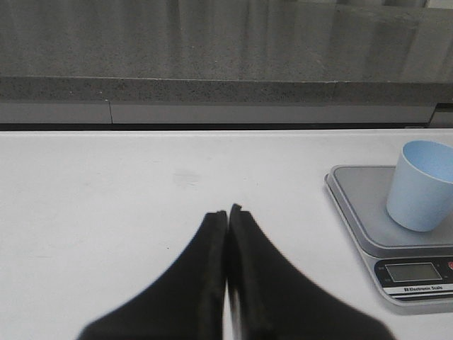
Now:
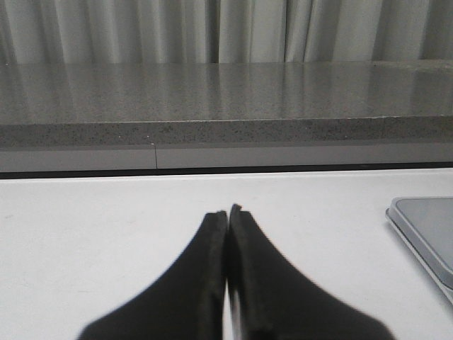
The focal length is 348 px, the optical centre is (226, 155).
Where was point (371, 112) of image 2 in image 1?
[324, 76]
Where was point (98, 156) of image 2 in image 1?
[49, 110]
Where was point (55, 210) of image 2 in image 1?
[7, 168]
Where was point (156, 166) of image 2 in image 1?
[111, 120]
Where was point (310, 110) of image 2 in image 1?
[267, 70]
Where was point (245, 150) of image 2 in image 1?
[201, 108]
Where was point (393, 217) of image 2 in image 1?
[330, 184]
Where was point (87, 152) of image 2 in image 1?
[36, 106]
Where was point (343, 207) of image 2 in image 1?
[289, 170]
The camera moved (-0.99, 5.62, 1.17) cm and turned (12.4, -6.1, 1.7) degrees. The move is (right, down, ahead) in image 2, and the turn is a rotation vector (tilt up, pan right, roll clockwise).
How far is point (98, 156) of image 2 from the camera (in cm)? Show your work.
Same point in image 1: (49, 110)
Lens distortion: small
With the camera's turn undone = (49, 110) rotated by (-12.4, 6.1, -1.7) degrees = (94, 191)
Disparity in y = 191 - 156 = 35 px
Pixels from centre = 191 - 155 = 36 px
Depth = (focal length × move down - pixels from centre × move ahead) / disparity = (348 × 5.62 - 36 × 1.17) / 35 = (1955.76 - 42.12) / 35 = 1913.64 / 35 = 54.7 cm
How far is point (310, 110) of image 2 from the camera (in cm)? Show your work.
Same point in image 1: (267, 70)
Lens distortion: small
With the camera's turn undone = (267, 70) rotated by (-12.4, 6.1, -1.7) degrees = (302, 144)
Disparity in y = 144 - 110 = 34 px
Pixels from centre = 144 - 155 = -11 px
Depth = (focal length × move down - pixels from centre × move ahead) / disparity = (348 × 5.62 - (-11) × 1.17) / 34 = (1955.76 - (-12.87)) / 34 = 1968.63 / 34 = 57.9 cm
